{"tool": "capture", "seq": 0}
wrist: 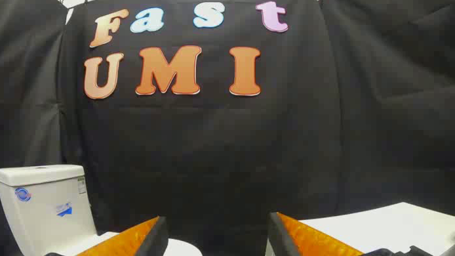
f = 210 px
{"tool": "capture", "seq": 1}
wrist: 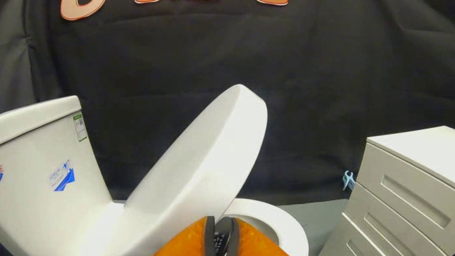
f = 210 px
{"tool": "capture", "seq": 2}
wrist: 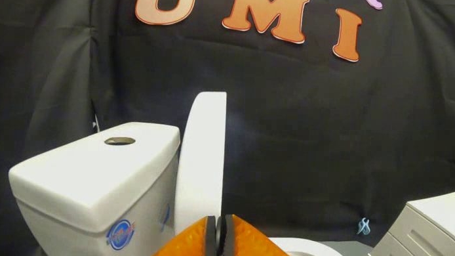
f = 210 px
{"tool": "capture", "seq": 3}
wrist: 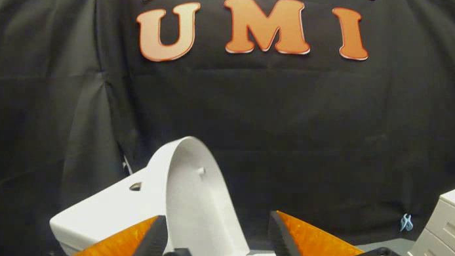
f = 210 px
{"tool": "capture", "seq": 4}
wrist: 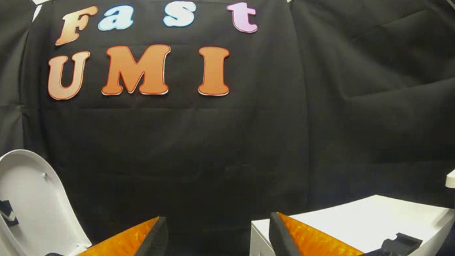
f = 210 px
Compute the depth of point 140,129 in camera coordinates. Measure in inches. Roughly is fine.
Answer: About 43 inches.
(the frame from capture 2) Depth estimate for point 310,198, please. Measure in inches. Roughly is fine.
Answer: It's roughly 42 inches from the lens.
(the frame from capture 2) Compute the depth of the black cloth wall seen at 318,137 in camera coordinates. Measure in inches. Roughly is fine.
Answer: Around 39 inches.
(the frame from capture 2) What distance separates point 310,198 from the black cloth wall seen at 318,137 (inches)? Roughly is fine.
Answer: About 16 inches.
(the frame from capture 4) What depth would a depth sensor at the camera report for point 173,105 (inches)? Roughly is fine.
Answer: Close to 44 inches.
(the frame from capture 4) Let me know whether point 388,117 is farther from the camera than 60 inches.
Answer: no
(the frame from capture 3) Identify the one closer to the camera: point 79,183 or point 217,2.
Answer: The nearer one is point 79,183.
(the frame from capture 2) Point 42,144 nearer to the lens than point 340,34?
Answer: yes
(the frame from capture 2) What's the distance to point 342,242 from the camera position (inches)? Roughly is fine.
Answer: It's about 46 inches away.
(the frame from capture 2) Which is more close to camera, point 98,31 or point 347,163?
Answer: Point 98,31 is nearer the lens.
